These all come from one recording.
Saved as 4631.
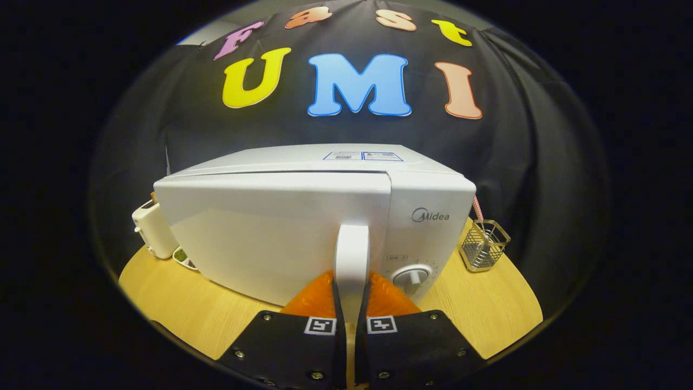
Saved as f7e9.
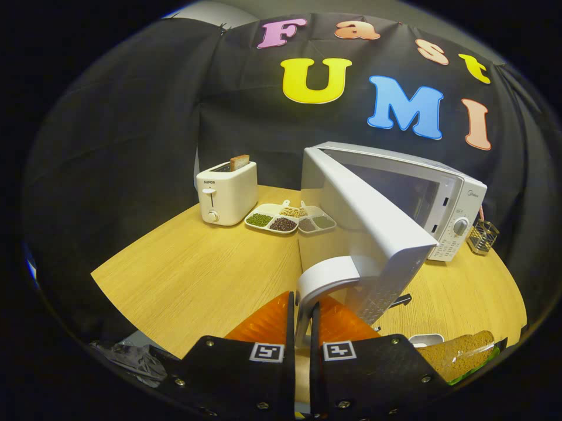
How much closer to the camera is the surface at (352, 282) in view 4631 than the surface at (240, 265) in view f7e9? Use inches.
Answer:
10.5
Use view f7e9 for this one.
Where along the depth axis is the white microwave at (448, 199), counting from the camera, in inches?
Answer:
11.3
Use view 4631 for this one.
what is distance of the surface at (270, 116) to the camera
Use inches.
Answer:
20.0
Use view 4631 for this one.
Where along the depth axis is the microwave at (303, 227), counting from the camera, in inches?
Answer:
4.9
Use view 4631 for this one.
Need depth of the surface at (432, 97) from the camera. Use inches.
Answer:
17.4
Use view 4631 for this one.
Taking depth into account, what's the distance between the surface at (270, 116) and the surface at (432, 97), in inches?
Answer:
21.9
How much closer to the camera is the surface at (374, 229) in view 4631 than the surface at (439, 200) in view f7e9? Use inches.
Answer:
7.0
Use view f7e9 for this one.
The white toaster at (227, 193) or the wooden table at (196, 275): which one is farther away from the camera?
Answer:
white toaster
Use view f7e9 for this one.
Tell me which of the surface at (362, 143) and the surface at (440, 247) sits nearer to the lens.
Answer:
surface at (440, 247)
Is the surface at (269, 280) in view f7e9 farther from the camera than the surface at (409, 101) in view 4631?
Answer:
No.
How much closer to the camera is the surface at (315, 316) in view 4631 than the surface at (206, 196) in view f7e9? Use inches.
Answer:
16.0
